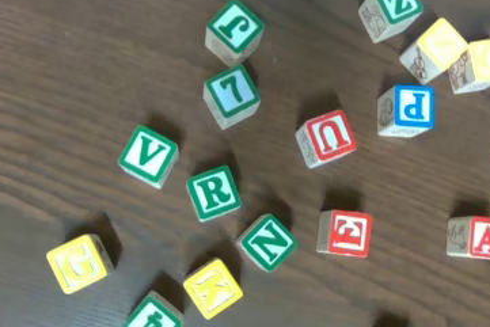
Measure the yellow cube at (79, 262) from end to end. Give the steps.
Real span ≈ 3.4 cm
Opposite edges: (56, 274), (105, 250)
Span in pixels = √((105 - 56)² + (274 - 250)²) = 55 px
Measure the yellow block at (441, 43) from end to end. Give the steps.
Real span ≈ 3.1 cm
Opposite edges: (427, 29), (457, 59)
Span in pixels = √((457 - 427)² + (59 - 29)²) = 42 px
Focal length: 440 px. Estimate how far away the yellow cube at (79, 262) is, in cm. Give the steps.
Distance = focal length · real span / span in pixels = 440 · 3.4 / 55 = 27.2 cm
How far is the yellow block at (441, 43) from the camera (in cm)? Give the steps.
Distance = focal length · real span / span in pixels = 440 · 3.1 / 42 = 32.5 cm
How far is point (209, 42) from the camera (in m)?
0.319
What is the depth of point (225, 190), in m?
0.297
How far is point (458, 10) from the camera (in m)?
0.355
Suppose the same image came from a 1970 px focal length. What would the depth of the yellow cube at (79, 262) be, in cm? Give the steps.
Distance = focal length · real span / span in pixels = 1970 · 3.4 / 55 = 121.8 cm
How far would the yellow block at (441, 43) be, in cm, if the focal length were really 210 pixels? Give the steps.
Distance = focal length · real span / span in pixels = 210 · 3.1 / 42 = 15.5 cm
